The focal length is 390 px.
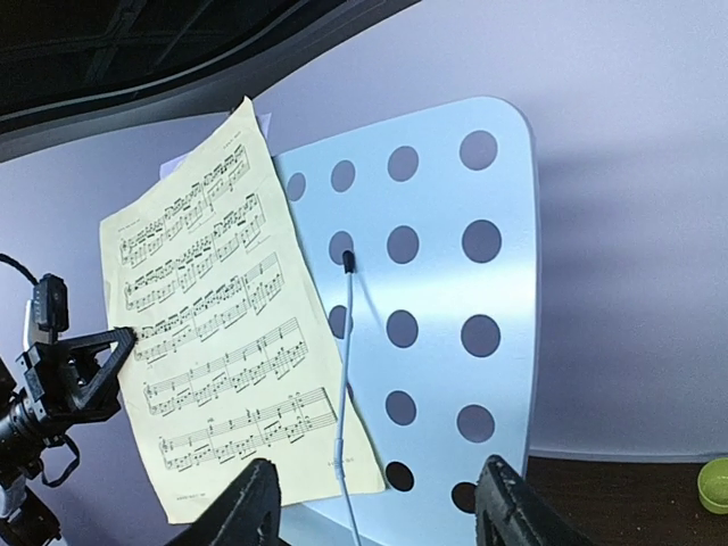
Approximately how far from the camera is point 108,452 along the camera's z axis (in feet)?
1.946

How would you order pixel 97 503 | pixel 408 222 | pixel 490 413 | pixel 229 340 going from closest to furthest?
pixel 490 413, pixel 408 222, pixel 229 340, pixel 97 503

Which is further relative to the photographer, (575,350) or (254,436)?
(575,350)

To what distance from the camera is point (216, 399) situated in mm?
257

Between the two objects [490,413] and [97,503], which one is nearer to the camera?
[490,413]

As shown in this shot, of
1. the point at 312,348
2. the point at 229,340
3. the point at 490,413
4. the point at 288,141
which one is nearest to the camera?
the point at 490,413

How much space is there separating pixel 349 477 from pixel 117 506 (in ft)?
2.380

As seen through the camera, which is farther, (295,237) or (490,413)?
(295,237)

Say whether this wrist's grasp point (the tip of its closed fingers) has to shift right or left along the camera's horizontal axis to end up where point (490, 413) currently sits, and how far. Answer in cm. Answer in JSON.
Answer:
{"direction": "right", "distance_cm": 5.3}

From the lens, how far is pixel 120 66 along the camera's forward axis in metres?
2.203

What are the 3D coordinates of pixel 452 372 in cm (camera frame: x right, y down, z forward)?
(3.9, 4.8, 17.5)

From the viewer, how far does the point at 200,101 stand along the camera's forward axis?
9.027ft

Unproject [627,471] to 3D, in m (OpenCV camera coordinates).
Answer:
(0.513, 0.400, 0.577)

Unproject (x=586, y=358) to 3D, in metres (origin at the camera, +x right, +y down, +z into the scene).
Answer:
(0.401, 0.163, 0.625)

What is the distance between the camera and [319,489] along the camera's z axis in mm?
220

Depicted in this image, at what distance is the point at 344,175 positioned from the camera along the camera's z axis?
0.222 meters

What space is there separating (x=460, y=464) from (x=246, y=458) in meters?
0.154

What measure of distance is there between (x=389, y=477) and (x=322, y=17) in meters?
3.097

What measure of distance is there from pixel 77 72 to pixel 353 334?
3.107 meters

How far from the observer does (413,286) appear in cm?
19.0

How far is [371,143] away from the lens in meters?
0.208

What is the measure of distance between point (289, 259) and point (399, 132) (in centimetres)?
10.9

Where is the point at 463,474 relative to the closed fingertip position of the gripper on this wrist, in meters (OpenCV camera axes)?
(0.045, 0.047, 0.077)

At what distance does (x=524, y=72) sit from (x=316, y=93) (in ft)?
1.448

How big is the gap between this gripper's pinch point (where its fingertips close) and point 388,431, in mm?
113

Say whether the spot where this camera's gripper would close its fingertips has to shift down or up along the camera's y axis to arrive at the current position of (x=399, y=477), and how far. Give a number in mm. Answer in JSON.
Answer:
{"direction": "down", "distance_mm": 61}

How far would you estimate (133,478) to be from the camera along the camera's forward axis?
0.620 meters
